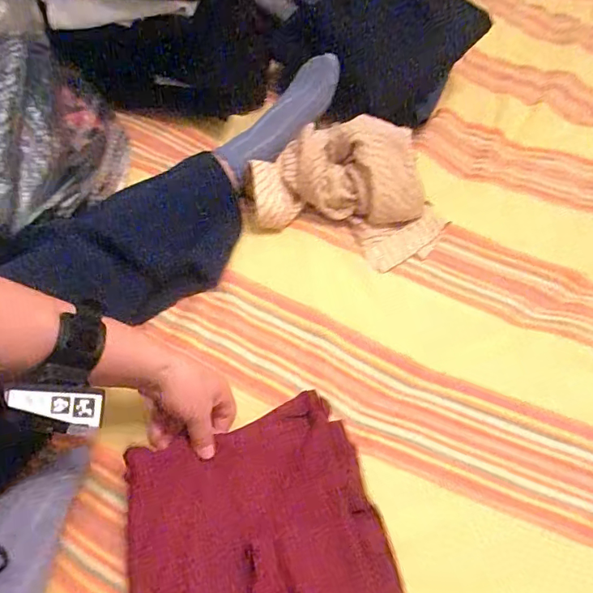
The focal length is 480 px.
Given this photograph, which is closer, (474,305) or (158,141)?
(474,305)

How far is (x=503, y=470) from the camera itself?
0.503 m

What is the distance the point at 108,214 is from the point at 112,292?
0.091m

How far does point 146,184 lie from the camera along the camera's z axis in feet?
1.944

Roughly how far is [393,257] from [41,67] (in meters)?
0.470

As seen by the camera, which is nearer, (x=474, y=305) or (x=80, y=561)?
(x=80, y=561)

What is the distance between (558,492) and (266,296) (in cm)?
37.6

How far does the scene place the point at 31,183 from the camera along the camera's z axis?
497 millimetres

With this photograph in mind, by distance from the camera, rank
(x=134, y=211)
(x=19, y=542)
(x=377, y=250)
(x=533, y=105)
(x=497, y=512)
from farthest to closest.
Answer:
(x=533, y=105), (x=377, y=250), (x=134, y=211), (x=497, y=512), (x=19, y=542)

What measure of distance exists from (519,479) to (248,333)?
0.325 metres

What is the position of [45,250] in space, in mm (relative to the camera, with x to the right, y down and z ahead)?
(-252, -46, 487)

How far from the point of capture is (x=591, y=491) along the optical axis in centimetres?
50.0

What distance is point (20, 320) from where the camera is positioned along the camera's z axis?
33.2 cm

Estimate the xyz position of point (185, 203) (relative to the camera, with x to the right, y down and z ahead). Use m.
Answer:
(-0.134, -0.112, 0.586)

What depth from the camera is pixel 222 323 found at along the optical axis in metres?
0.552

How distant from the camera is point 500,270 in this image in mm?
636

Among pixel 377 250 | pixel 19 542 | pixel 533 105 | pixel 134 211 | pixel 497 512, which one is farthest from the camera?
pixel 533 105

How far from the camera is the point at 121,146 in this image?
2.134 ft

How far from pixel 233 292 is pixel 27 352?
0.269 meters

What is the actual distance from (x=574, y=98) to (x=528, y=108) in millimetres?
85

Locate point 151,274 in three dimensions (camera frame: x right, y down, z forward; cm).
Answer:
(-16.4, -2.5, 54.9)

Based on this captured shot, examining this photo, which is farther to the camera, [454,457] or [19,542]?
[454,457]

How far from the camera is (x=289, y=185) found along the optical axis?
25.50 inches
